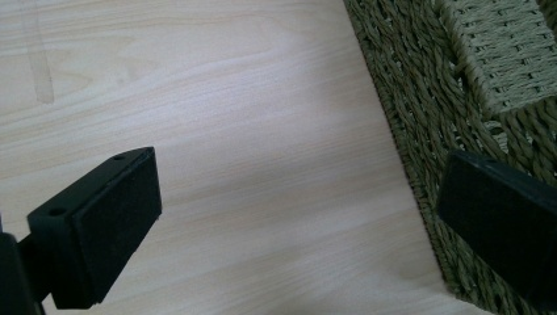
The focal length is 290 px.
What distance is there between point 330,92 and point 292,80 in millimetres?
27

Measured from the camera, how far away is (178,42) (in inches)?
7.41

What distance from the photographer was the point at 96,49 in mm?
182

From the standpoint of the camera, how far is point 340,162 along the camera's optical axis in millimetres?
184

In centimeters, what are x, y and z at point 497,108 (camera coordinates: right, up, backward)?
(9.3, 2.1, -12.0)

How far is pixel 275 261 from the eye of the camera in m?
0.169

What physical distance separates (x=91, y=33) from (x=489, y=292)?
27.8cm

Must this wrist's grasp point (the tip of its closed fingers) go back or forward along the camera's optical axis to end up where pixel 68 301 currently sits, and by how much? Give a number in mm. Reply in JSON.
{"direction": "back", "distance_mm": 53}

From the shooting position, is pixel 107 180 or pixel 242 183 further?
pixel 242 183

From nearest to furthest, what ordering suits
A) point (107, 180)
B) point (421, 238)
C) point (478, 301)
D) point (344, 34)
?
1. point (107, 180)
2. point (478, 301)
3. point (421, 238)
4. point (344, 34)

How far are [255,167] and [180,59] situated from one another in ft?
0.284

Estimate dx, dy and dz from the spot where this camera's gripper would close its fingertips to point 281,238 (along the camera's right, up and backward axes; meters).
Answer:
(-0.008, -0.047, -0.060)

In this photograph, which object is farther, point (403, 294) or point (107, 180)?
point (403, 294)

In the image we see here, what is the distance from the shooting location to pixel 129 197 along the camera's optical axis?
2.85 inches

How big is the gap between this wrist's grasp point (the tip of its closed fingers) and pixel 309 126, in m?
0.079

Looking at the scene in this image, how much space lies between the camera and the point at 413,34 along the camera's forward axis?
153 mm

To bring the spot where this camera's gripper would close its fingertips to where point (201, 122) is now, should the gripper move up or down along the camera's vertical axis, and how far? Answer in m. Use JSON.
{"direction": "up", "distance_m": 0.024}

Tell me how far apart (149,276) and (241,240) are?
55 mm

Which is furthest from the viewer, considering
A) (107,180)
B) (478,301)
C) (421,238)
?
(421,238)

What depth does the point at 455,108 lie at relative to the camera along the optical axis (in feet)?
0.453

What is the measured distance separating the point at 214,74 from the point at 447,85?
5.31 inches

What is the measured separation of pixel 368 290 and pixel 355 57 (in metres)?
0.154

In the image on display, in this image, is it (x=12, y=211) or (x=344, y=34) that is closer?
(x=12, y=211)

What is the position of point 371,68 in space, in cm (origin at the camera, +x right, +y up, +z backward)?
(6.4, 6.1, -19.6)

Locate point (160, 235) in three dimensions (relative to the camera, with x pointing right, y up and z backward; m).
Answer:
(-0.069, -0.045, -0.165)

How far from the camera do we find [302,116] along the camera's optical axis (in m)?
0.187

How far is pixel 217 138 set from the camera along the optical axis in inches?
7.04
